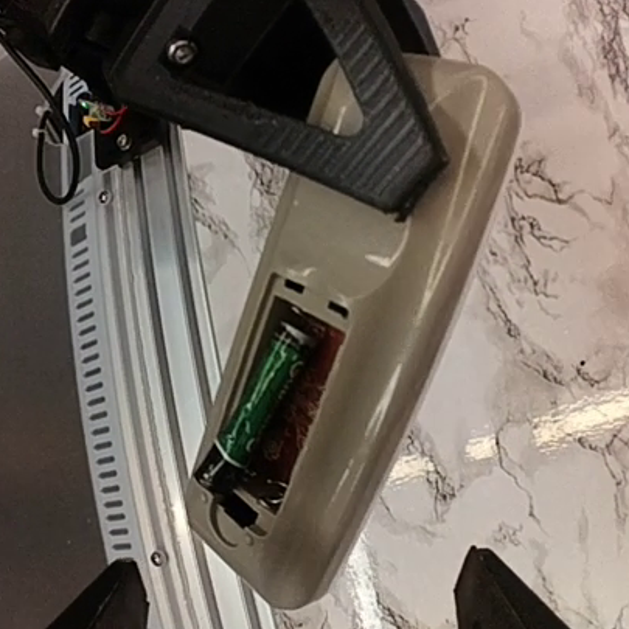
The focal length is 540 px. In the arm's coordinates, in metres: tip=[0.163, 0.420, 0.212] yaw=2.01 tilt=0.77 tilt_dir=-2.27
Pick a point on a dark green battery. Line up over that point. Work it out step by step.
Dark green battery: at (283, 359)
Spot straight below the gripper: (332, 563)
Gap right in the picture ≈ -0.007 m
Gap up in the picture ≈ 0.045 m
Picture right, in the arm's axes = (cos(yaw), sin(yaw)) = (cos(2.01), sin(2.01)) = (-0.425, 0.905)
Picture up, in the arm's axes = (-sin(yaw), cos(yaw)) = (-0.905, -0.425)
Move = gap right × picture right + gap up × picture up = -0.007 × (-0.425, 0.905) + 0.045 × (-0.905, -0.425) = (-0.038, -0.025) m
New position = tip + move = (0.163, 0.420) + (-0.038, -0.025) = (0.125, 0.395) m
Distance to move = √((-0.038)² + (-0.025)²) = 0.045 m
Lined up to begin with (within 0.02 m)? 0.045 ≥ 0.02, so no
